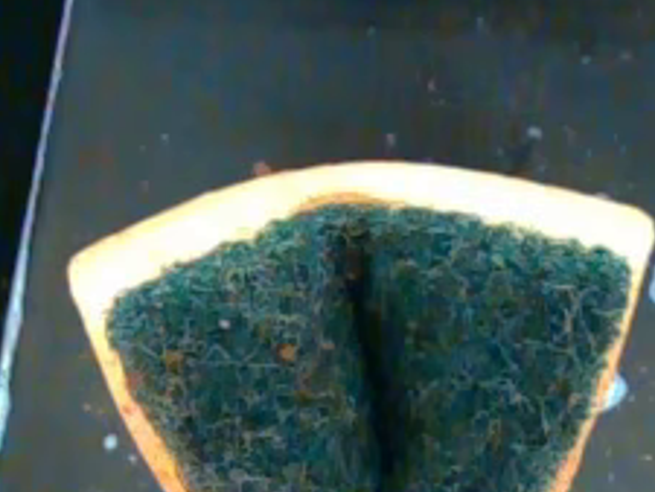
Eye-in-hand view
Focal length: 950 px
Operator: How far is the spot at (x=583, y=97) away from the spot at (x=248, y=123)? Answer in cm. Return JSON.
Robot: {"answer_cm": 7.5}
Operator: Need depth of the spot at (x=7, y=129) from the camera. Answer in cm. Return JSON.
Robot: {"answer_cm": 20.0}
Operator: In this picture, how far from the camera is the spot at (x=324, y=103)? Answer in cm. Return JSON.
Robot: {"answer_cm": 21.1}
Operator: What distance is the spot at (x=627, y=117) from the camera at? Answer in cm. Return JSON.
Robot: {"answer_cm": 20.8}
